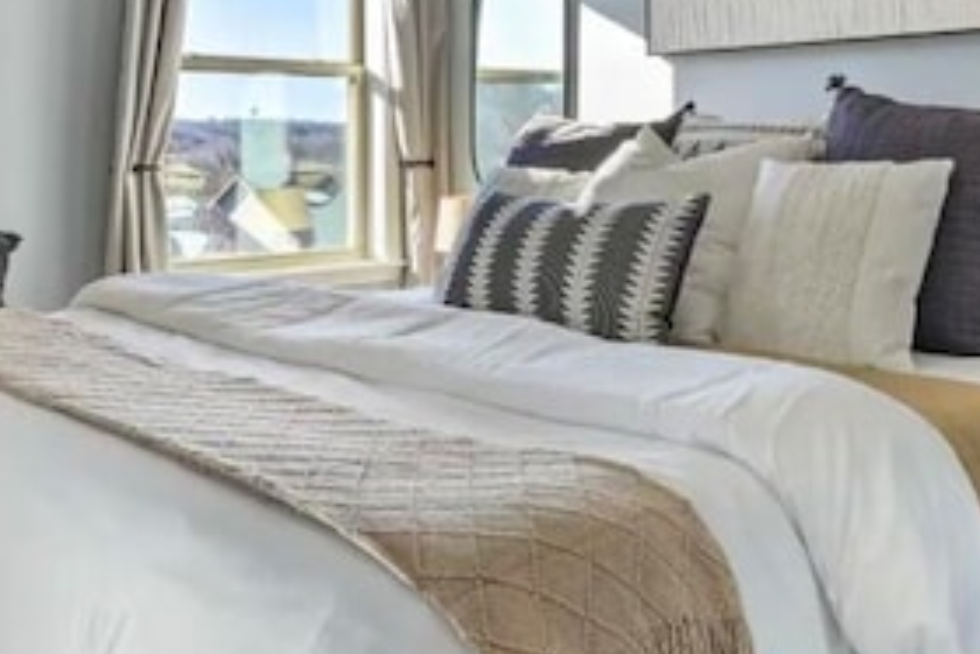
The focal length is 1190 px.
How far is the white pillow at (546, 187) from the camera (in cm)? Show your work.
Endpoints: (487, 180), (588, 188)
True size: about 24.1 cm
Size in the image = sqrt((588 - 487)^2 + (188 - 180)^2) = 101 px
Depth = focal length * true size / size in the image = 1190 * 24.1 / 101 = 284.0 cm
